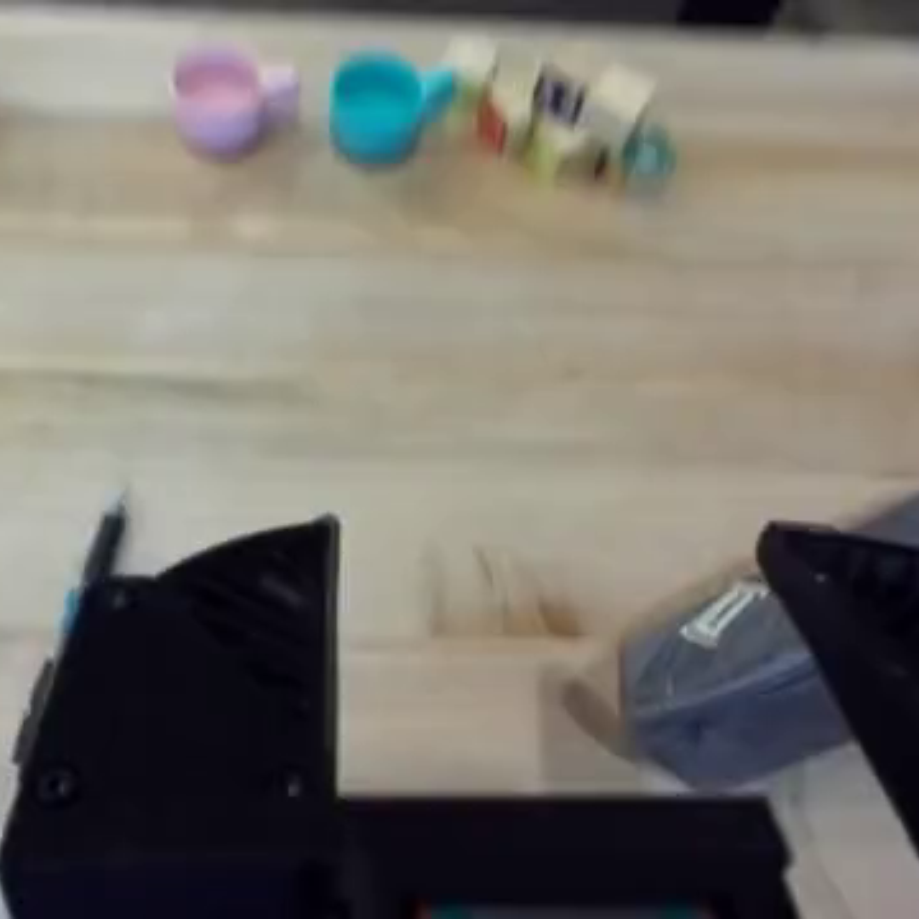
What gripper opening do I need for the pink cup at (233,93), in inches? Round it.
It measures about 3 inches.

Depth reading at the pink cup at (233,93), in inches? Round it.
About 21 inches from the camera.

